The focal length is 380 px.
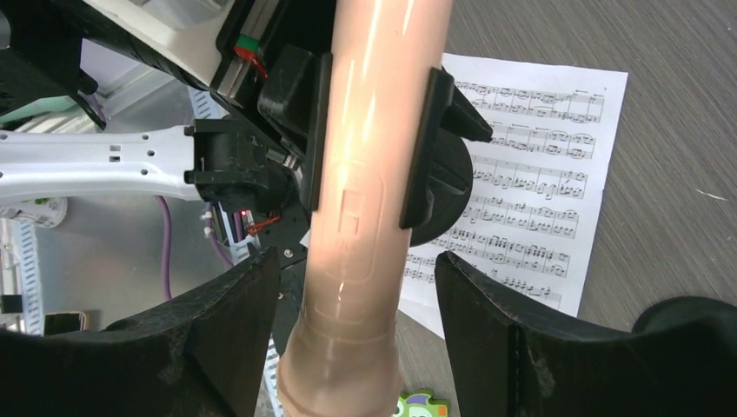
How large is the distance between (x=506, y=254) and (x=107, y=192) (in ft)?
1.300

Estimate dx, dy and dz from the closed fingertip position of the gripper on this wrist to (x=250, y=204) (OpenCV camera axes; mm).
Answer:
(-114, -27, 238)

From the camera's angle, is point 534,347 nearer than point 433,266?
Yes

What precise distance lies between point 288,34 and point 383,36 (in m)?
0.038

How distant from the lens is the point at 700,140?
0.364m

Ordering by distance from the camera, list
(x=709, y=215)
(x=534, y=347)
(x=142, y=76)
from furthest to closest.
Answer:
1. (x=142, y=76)
2. (x=709, y=215)
3. (x=534, y=347)

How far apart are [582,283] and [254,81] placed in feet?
1.175

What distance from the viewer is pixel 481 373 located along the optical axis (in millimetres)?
93

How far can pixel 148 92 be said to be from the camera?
59.7 centimetres

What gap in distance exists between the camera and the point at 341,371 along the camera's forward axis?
0.400 ft

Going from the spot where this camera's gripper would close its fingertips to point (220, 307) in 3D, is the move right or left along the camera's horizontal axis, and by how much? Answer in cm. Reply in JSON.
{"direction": "left", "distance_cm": 3.1}

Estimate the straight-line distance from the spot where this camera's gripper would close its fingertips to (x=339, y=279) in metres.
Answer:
0.035

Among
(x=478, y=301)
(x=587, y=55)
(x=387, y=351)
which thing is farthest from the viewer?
(x=587, y=55)

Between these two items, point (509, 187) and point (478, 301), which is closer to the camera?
point (478, 301)

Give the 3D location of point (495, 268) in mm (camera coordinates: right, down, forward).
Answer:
(138, 58, 392)

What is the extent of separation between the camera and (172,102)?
576 mm

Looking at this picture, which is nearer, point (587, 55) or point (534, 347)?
point (534, 347)

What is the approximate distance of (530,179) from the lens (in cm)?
40.1

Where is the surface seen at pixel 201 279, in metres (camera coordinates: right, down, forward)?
(-0.216, 0.088, 0.497)

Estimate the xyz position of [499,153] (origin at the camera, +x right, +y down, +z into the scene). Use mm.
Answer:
(150, -66, 415)

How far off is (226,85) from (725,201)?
447 mm

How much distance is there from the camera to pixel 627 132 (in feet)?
1.256

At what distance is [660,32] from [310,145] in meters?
0.465

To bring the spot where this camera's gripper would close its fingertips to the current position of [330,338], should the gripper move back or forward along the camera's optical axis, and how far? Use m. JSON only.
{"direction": "back", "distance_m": 0.030}

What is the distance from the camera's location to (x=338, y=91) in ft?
0.340

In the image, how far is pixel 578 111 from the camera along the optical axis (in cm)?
39.7

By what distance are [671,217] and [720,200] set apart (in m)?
0.043
